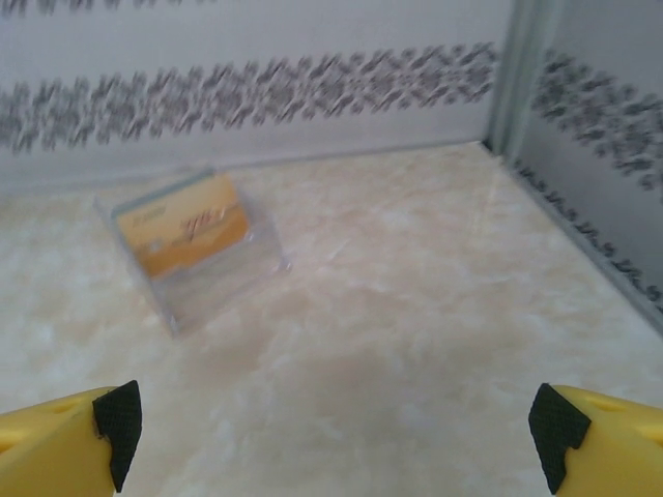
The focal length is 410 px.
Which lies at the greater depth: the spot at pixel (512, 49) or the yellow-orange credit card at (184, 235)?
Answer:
the spot at pixel (512, 49)
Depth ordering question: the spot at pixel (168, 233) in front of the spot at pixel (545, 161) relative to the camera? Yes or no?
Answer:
yes
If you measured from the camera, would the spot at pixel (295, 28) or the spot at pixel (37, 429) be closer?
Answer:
the spot at pixel (37, 429)
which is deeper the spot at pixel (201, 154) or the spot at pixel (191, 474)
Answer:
the spot at pixel (201, 154)
